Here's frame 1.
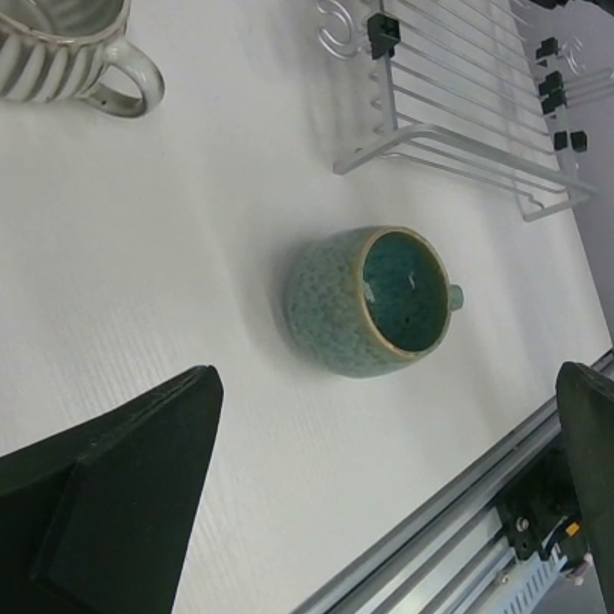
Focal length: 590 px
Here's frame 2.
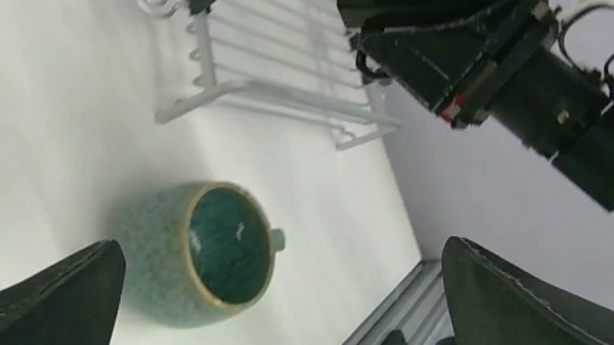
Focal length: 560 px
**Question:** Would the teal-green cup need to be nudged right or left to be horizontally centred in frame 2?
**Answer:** right

